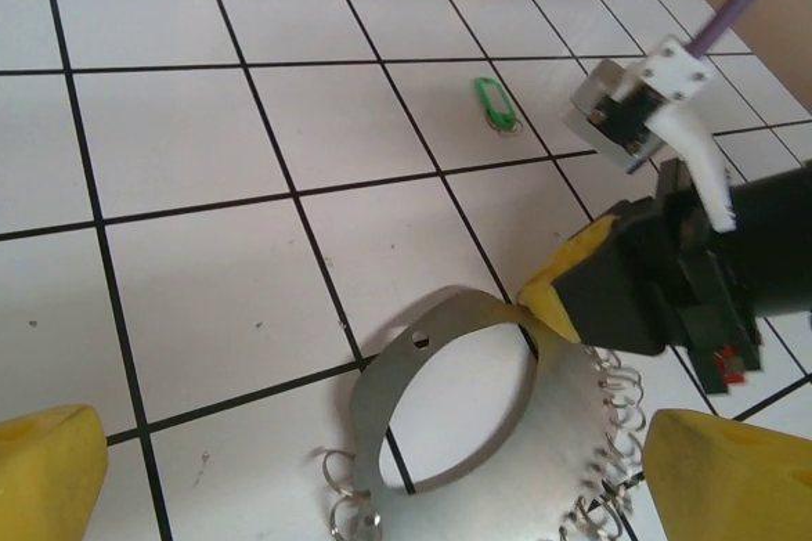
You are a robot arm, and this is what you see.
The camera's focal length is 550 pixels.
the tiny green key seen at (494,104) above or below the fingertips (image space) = above
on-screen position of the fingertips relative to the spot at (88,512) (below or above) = above
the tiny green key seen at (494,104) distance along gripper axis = 33.4 centimeters
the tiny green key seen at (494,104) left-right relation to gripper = right
